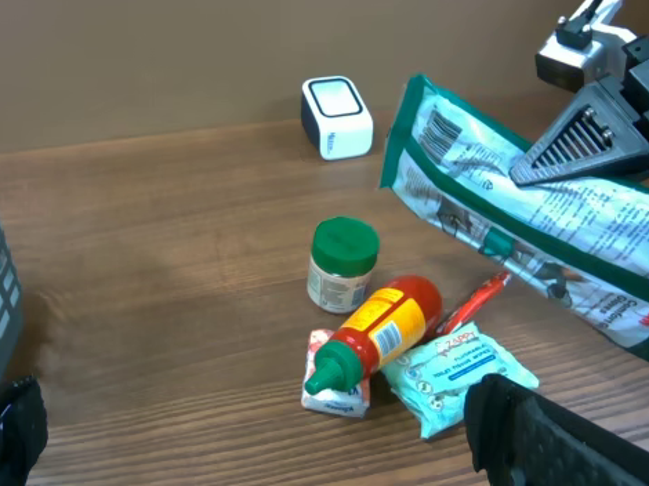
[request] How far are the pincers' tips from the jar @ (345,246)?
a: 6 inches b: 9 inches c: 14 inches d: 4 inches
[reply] c
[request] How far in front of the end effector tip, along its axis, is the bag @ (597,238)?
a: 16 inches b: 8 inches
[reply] b
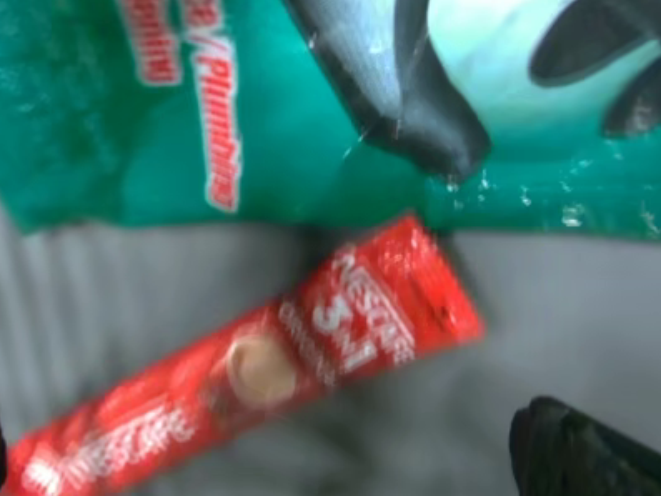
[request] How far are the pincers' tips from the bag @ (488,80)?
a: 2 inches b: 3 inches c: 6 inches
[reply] b
